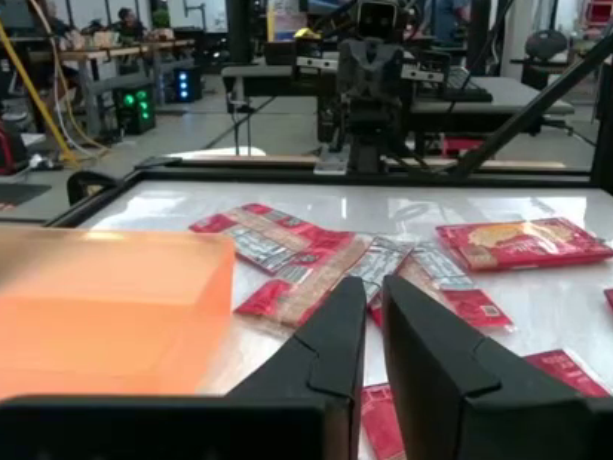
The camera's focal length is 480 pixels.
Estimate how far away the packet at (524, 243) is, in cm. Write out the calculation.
True size ≈ 16.1 cm
Opposite edges: (450, 249), (596, 239)
Size in the image = √((596 - 450)² + (249 - 239)²) = 146 px
Distance from the camera = focal length × true size / size in the image = 480 × 16.1 / 146 = 52.9 cm
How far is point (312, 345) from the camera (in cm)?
7.1
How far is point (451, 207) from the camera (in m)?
0.660
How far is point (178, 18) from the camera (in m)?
5.202
